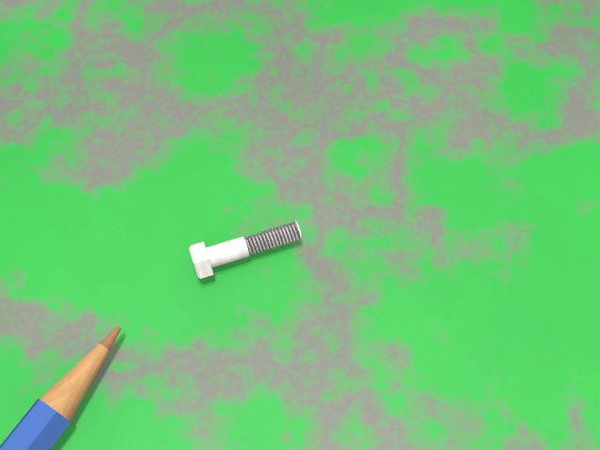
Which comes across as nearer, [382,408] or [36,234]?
[382,408]

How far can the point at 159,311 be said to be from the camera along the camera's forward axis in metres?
0.203

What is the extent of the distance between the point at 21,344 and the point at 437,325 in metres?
0.111

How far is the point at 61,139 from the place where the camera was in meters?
0.231

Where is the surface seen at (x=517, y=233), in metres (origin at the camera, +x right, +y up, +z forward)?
(0.061, -0.002, 0.212)

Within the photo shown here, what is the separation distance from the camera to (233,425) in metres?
0.188

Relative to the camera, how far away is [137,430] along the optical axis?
18.8 cm

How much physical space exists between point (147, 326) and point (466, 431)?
87 mm

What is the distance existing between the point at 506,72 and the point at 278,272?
0.327 ft

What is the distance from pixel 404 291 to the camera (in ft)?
0.670

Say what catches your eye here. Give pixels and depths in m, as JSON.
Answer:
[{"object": "bolt", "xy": [241, 247], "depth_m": 0.203}]

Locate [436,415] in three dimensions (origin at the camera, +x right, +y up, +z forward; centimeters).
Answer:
(3.4, -4.8, 18.8)

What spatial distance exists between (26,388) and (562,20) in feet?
0.659

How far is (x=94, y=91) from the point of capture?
23.9 centimetres

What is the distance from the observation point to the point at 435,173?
222 millimetres

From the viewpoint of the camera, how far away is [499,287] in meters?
0.205
